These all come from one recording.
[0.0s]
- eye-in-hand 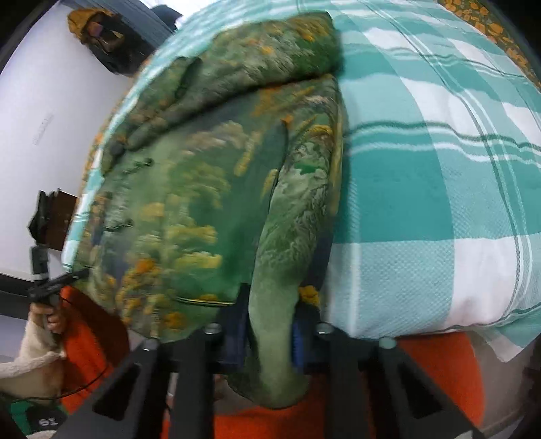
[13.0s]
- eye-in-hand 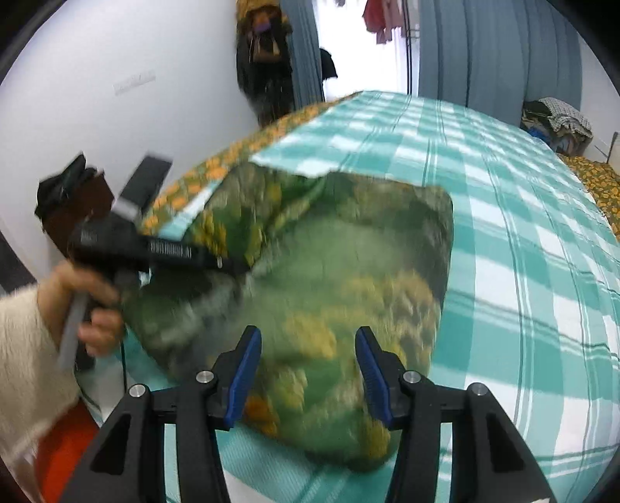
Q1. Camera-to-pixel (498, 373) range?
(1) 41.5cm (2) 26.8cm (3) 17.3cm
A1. (3)

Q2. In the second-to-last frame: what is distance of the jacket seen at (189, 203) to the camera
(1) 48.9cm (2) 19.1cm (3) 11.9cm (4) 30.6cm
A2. (2)

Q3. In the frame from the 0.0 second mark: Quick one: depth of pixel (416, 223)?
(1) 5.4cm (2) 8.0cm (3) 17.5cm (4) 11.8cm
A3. (4)

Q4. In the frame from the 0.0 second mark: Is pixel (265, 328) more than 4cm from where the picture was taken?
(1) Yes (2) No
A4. (1)

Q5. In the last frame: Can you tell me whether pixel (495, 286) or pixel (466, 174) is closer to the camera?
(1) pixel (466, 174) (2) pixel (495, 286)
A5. (2)

